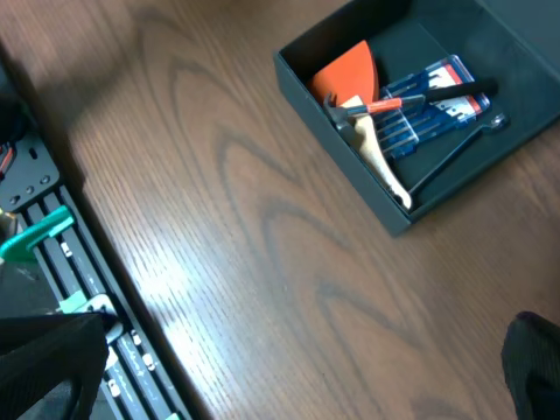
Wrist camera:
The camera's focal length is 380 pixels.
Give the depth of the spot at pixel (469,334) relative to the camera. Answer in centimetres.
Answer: It's 35.3 centimetres away.
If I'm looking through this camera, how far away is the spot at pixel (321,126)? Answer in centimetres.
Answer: Close to 35.9 centimetres.
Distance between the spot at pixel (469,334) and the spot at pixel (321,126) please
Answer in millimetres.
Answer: Estimated: 240 millimetres.
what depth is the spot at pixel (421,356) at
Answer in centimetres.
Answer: I'd say 35.2 centimetres.
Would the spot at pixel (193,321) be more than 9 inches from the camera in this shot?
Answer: Yes
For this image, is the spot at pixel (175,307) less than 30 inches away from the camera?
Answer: Yes
